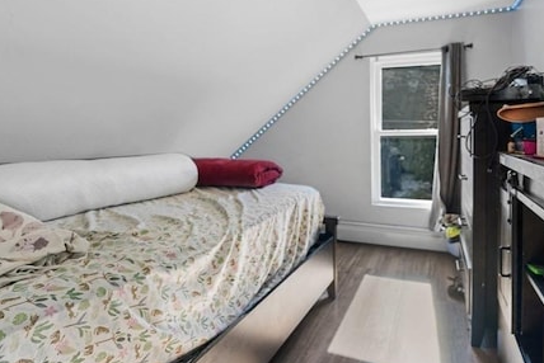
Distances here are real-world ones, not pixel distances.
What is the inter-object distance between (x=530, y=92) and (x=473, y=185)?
0.49m

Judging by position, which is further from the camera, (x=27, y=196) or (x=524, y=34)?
(x=524, y=34)

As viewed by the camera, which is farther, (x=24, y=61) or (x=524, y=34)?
(x=524, y=34)

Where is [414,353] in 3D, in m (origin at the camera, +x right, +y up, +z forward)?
(0.74, -0.88, 1.90)

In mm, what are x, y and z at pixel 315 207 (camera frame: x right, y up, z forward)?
(285, -162, 2339)

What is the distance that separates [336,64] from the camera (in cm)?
351

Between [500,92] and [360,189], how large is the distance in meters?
2.10

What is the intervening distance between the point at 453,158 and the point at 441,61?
2.77 feet

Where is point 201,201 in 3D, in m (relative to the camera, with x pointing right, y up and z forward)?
(-0.41, -0.11, 2.12)

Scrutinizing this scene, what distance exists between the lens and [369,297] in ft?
8.30

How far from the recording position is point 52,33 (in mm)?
1401

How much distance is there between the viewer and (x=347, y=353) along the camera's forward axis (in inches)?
75.4

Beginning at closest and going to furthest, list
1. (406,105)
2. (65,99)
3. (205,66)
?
(65,99) < (205,66) < (406,105)

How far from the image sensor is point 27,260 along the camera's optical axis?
1031 millimetres

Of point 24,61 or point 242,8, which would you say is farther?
point 242,8

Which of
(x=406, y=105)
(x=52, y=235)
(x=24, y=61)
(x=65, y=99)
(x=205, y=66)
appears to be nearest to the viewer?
(x=52, y=235)

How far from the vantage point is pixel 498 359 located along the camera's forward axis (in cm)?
176

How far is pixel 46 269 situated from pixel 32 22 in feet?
2.99

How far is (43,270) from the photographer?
40.7 inches

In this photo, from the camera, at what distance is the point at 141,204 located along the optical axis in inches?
80.2

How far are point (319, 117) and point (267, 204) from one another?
1917 mm

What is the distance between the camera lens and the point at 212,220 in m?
1.71

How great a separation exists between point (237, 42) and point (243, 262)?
1.35 m
